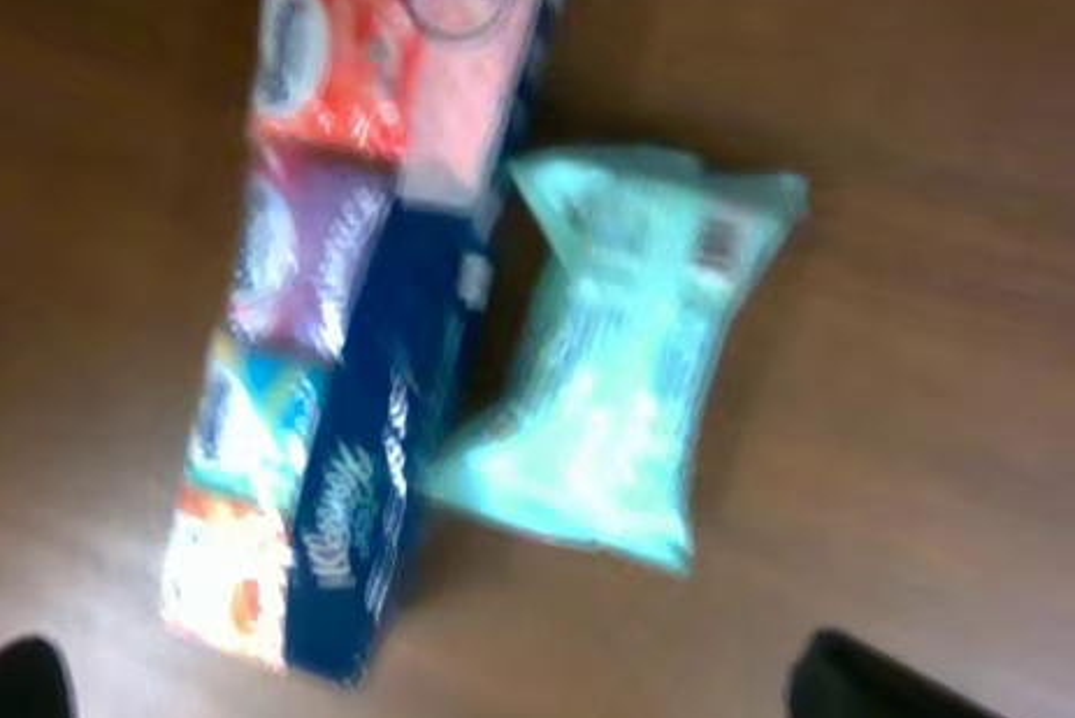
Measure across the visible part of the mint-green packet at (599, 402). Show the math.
True size ~ 12.1 cm
Edges: (562, 542), (668, 152)
Size in the image = sqrt((668 - 562)**2 + (542 - 152)**2) = 404 px
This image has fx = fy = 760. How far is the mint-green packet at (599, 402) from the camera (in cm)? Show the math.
Distance from the camera = focal length * true size / size in the image = 760 * 12.1 / 404 = 22.8 cm
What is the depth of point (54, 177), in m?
0.291
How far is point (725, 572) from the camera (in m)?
0.253
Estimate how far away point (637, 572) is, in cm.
26.1
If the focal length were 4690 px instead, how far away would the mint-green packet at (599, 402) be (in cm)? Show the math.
Distance from the camera = focal length * true size / size in the image = 4690 * 12.1 / 404 = 140.5 cm
